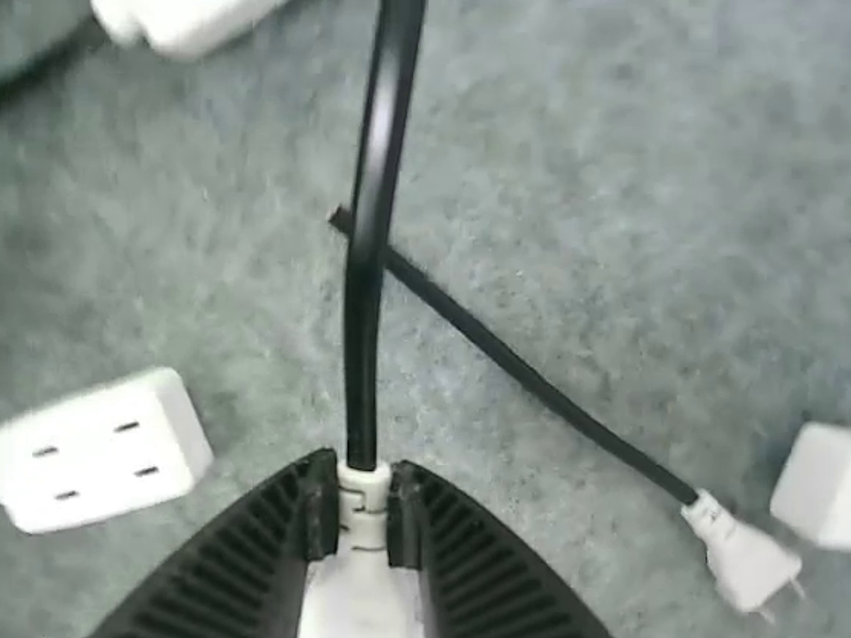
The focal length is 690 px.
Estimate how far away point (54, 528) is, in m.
0.193
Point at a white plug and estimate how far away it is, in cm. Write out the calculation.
Position in the image: (121, 447)
Endpoints: (71, 397), (109, 516)
Apparent span = sqrt((109 - 71)^2 + (516 - 397)^2) = 125 px
Physical span: about 3.5 cm
Depth = focal length * physical span / apparent span = 690 * 3.5 / 125 = 19.3 cm
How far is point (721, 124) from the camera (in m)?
0.197
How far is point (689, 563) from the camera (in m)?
0.225
